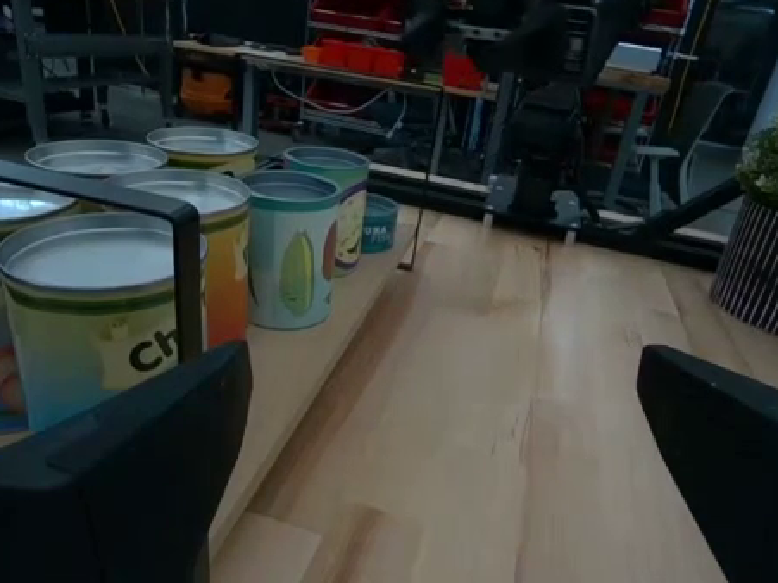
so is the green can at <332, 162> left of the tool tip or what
Yes.
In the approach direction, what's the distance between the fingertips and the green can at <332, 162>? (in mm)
About 311 millimetres.
